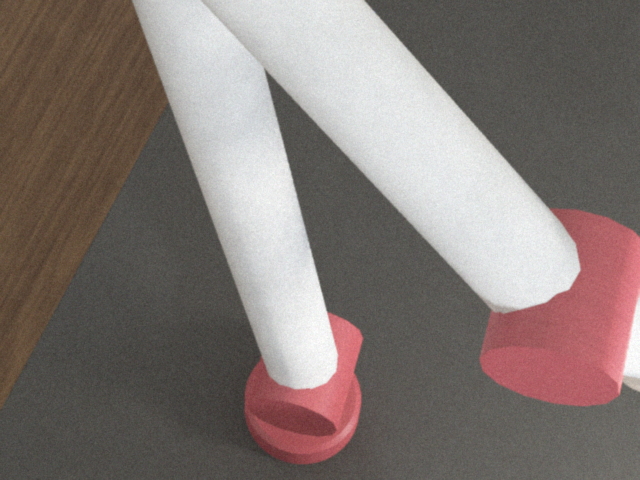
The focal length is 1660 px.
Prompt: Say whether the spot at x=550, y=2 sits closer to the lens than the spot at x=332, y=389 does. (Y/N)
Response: N.

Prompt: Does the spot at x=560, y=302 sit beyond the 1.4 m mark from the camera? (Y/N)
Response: N.

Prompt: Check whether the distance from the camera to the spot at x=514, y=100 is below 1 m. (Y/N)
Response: N.

